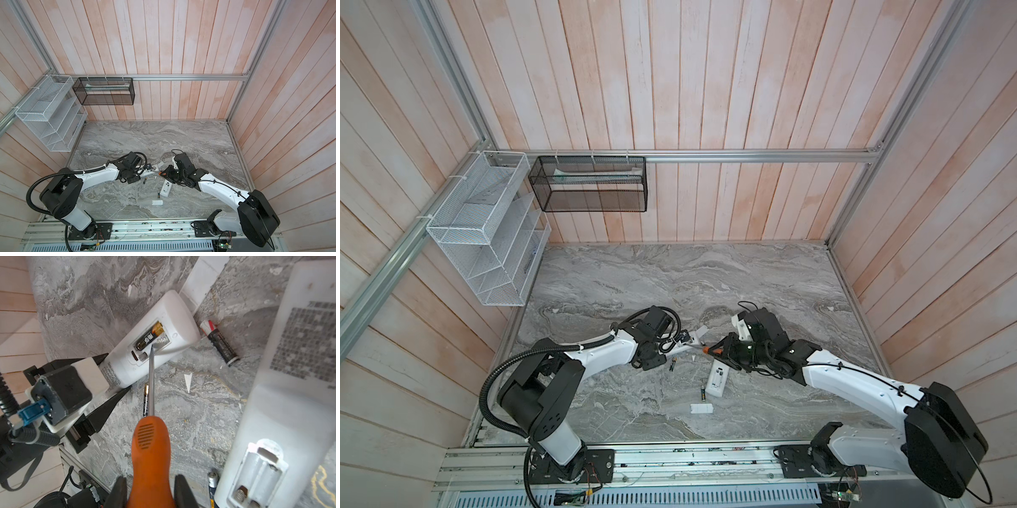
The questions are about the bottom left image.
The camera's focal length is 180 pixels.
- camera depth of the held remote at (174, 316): 16.2 cm.
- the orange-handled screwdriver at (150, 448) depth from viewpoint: 8.5 cm.
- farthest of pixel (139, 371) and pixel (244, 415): Pixel (139, 371).
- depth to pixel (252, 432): 13.6 cm.
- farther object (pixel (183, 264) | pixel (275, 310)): Pixel (183, 264).
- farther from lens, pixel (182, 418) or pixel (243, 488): Pixel (182, 418).
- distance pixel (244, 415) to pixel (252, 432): 1.2 cm.
